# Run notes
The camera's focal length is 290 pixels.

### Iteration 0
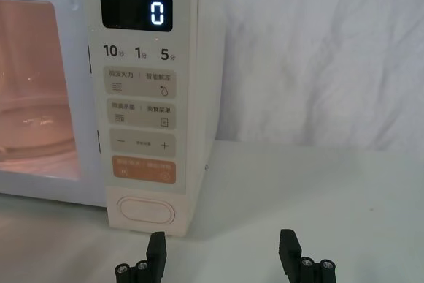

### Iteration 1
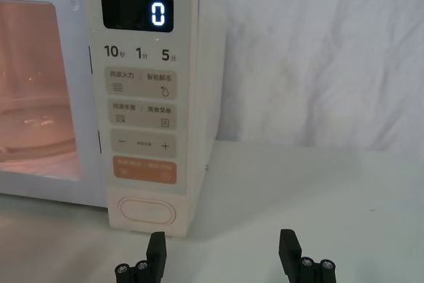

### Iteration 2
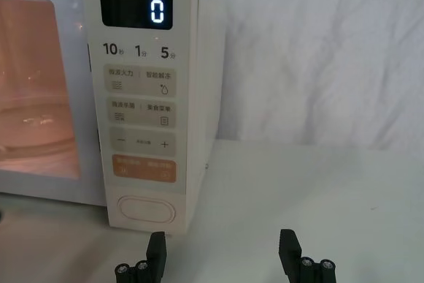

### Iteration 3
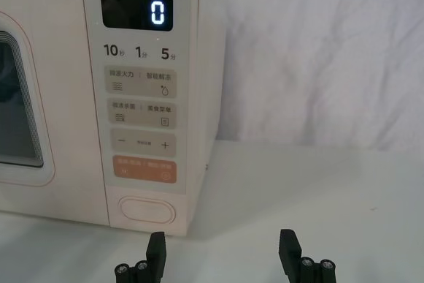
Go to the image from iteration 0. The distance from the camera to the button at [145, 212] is 28.0cm.
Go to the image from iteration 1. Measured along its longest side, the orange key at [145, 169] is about 5.9cm.
